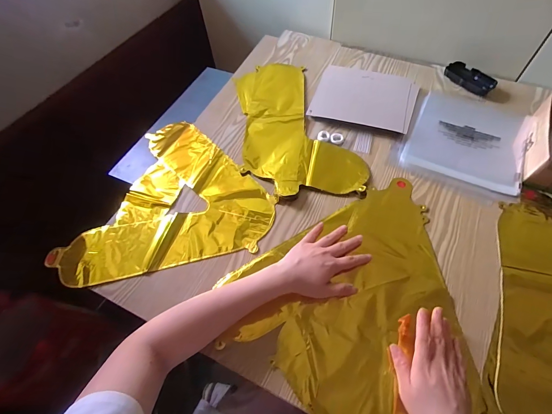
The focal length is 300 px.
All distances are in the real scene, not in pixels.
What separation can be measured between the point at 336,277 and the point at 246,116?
41.3cm

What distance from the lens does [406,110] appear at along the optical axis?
64.6 centimetres

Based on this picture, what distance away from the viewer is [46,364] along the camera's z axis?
946 mm

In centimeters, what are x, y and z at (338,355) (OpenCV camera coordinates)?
(8.8, 20.6, 41.5)

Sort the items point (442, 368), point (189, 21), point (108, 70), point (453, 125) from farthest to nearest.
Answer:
1. point (189, 21)
2. point (108, 70)
3. point (453, 125)
4. point (442, 368)

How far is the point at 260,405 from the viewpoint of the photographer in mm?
510

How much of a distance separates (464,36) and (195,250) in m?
0.756

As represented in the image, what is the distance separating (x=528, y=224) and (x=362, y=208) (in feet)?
0.913

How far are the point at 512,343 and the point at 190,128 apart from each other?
685mm

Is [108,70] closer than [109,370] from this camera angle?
No

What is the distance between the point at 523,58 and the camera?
0.664 meters

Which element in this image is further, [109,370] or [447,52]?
[447,52]

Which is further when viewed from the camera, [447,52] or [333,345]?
[447,52]

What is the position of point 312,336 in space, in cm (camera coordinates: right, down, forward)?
(5.2, 18.5, 42.6)

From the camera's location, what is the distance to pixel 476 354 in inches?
16.18

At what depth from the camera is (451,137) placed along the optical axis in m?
0.607

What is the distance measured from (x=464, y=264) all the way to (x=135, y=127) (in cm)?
103.9

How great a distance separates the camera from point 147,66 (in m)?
1.038

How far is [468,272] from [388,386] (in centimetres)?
21.9

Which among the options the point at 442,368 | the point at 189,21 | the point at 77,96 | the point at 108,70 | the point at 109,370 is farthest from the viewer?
the point at 189,21

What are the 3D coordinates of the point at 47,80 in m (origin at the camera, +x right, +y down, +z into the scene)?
(-0.664, -0.368, 0.866)

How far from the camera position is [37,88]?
84.3cm

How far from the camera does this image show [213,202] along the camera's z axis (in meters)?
0.563
